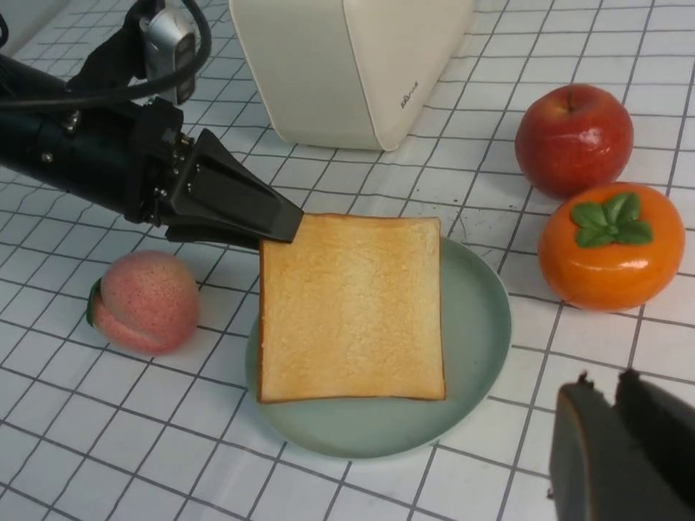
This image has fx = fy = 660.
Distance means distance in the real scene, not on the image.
1. What's the as-the-crow-flies distance from pixel (494, 424) to pixel (412, 27)?
32.9 centimeters
2. Measured from the camera, is pixel (110, 489) farther than pixel (412, 27)?
No
3. Need depth of pixel (158, 422) from the camera.
47.5 centimeters
4. Say whether pixel (0, 314) sits closer to the lens than pixel (410, 443) does.
No
